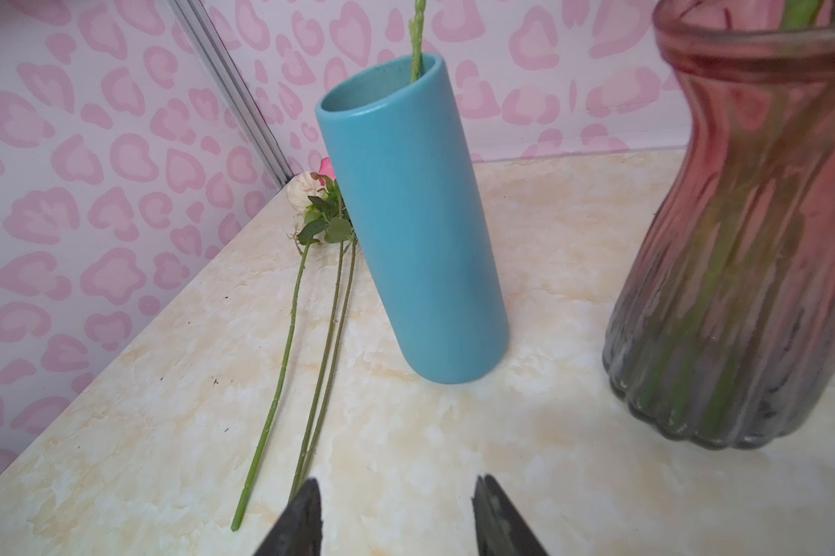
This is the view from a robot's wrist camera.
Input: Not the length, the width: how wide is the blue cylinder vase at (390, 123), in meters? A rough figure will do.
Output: 0.08 m
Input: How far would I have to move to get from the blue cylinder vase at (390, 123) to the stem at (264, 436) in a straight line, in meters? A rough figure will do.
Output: 0.29 m
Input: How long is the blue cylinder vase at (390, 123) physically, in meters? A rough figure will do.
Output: 0.22 m
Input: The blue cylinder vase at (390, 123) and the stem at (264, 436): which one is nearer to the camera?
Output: the blue cylinder vase
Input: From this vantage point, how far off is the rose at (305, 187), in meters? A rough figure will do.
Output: 0.55 m
